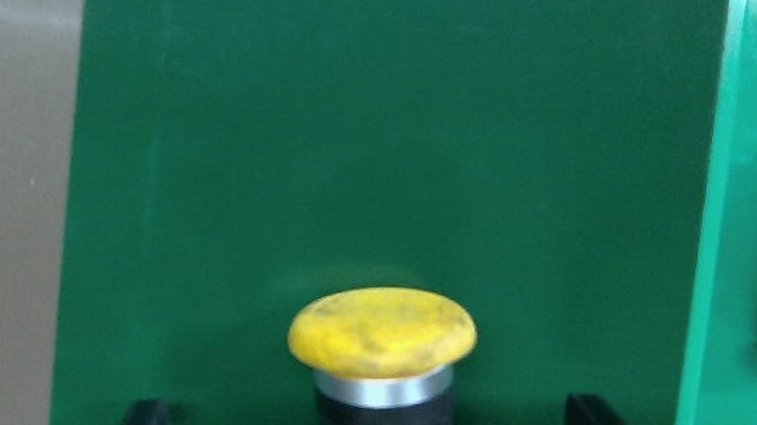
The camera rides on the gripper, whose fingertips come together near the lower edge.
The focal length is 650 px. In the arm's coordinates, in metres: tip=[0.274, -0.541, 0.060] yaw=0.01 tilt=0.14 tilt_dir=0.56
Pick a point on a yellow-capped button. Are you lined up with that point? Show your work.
Yellow-capped button: pixel (365, 333)
Spot straight below the gripper: (364, 417)
Offset right in the picture ≈ -0.005 m
Offset up in the picture ≈ 0.028 m
Picture right, in the arm's axes = (cos(yaw), sin(yaw)) = (cos(0.01), sin(0.01)) = (1.000, 0.010)
Picture up, in the arm's axes = (-sin(yaw), cos(yaw)) = (-0.010, 1.000)
Move = offset right × picture right + offset up × picture up = -0.005 × (1.000, 0.010) + 0.028 × (-0.010, 1.000) = (-0.005, 0.028) m
Target = tip + move = (0.274, -0.541) + (-0.005, 0.028) = (0.269, -0.513) m
Distance to move = √((-0.005)² + 0.028²) = 0.028 m
Lined up (within 0.02 m)? 0.028 ≥ 0.02, so no
